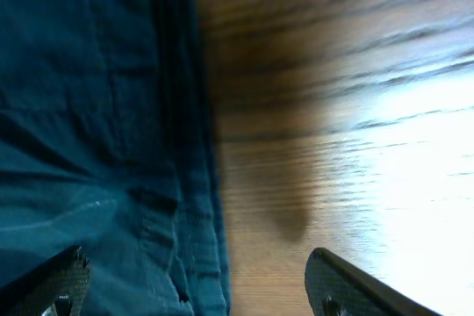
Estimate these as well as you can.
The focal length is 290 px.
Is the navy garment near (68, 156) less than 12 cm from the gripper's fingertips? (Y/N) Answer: Y.
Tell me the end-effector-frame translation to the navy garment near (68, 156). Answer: 4.4 cm left, then 3.1 cm up, then 1.6 cm forward.
